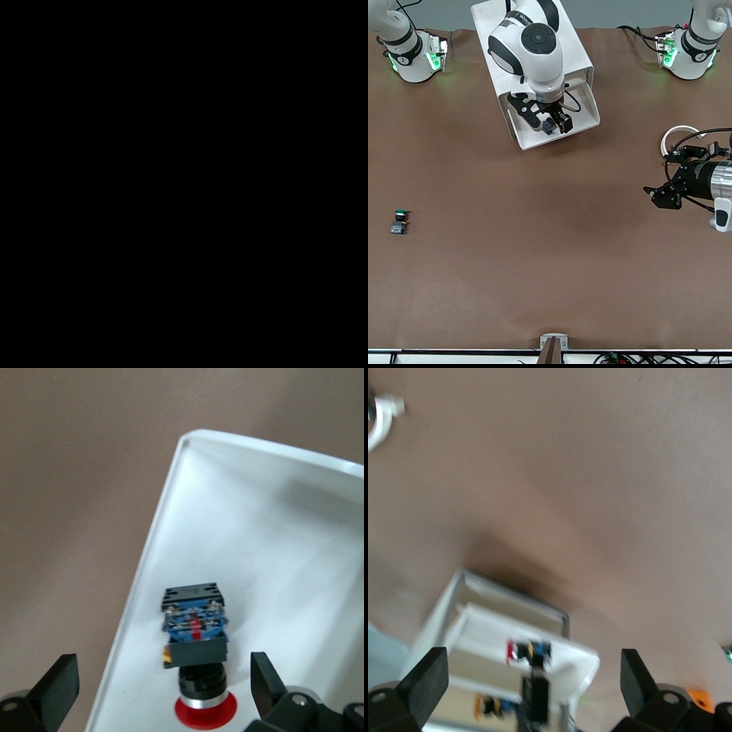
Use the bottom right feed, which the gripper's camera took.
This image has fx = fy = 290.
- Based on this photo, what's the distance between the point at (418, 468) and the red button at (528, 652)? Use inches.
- Roughly 14.0 in.
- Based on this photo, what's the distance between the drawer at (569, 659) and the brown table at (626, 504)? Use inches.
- Roughly 12.7 in.
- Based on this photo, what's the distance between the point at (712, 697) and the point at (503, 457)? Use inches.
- Roughly 42.4 in.
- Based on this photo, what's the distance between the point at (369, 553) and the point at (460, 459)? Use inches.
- Roughly 12.9 in.
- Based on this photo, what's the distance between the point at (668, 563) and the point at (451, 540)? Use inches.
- Roughly 16.5 in.
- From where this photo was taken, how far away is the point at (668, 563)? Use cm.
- Roughly 56.1 cm from the viewpoint.
